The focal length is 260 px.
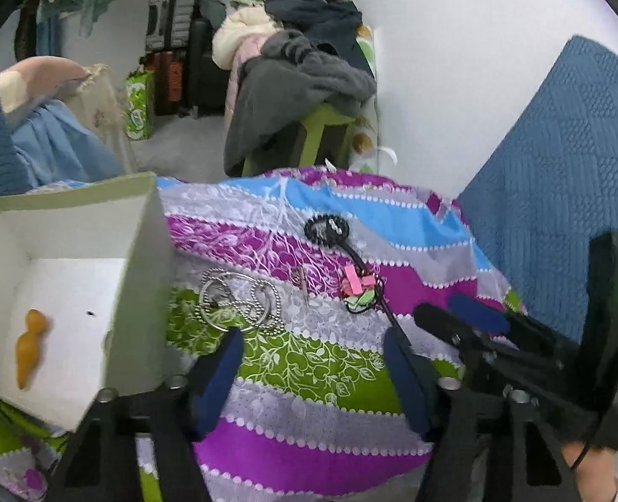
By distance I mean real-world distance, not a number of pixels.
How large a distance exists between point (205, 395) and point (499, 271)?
1.431 ft

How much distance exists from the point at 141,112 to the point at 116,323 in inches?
52.25

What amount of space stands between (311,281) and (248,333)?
0.089m

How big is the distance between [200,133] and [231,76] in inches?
16.21

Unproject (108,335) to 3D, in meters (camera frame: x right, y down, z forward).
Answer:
(-0.096, 0.039, 0.093)

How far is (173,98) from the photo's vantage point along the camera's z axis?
1.183 m

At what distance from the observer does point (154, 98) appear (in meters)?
1.047

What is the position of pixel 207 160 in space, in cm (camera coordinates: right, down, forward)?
(-45.0, -40.6, 105.5)

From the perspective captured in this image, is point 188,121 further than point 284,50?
Yes

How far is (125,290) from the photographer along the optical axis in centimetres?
11.4

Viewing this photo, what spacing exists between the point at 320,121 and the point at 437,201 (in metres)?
0.384

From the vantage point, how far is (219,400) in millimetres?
79

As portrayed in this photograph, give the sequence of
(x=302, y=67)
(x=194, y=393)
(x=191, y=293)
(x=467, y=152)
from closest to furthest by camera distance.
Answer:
(x=194, y=393), (x=191, y=293), (x=467, y=152), (x=302, y=67)

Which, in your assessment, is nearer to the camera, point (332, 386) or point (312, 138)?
point (332, 386)

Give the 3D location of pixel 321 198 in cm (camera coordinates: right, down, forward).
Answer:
(1.7, -6.9, 34.0)

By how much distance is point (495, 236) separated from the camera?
0.351 m

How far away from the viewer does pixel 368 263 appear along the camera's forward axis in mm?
305

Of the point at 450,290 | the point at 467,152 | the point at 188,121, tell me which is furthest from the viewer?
the point at 188,121

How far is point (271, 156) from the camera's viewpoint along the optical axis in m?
0.814

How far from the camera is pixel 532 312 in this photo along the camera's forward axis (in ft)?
0.899

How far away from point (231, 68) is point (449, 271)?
1162 mm

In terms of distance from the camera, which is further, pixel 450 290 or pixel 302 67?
pixel 302 67

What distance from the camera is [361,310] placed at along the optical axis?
25.5 centimetres
